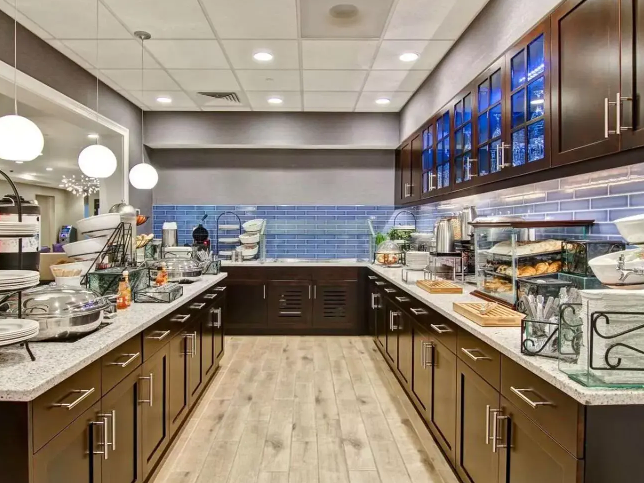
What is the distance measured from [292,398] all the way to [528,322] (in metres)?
2.23

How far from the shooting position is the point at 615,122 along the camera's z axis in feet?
5.28

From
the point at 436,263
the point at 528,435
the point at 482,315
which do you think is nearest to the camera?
the point at 528,435

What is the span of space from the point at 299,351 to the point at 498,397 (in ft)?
10.3

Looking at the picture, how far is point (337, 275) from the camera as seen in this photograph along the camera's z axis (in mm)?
5355

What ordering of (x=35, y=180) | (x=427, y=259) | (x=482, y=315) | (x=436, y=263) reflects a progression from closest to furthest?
1. (x=482, y=315)
2. (x=436, y=263)
3. (x=427, y=259)
4. (x=35, y=180)

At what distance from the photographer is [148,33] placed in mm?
3252

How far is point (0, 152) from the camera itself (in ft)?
7.62

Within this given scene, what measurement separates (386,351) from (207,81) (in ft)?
10.4

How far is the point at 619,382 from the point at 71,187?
51.0 ft

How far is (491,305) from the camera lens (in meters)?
2.18

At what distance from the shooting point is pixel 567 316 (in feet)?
4.90

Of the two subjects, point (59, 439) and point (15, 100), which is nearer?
point (59, 439)

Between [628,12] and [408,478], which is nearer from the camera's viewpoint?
[628,12]

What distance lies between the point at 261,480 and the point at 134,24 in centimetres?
309

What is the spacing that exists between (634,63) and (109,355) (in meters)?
2.17

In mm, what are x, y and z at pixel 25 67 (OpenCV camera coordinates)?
(-2151, -1260, 3113)

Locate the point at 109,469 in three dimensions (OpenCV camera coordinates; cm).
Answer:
(-81, 87, 168)

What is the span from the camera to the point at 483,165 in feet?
9.53

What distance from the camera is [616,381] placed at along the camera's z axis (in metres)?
1.24

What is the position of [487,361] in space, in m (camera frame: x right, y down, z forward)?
(0.68, 0.49, 1.84)

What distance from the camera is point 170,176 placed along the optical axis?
5876 millimetres

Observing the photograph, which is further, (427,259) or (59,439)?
(427,259)
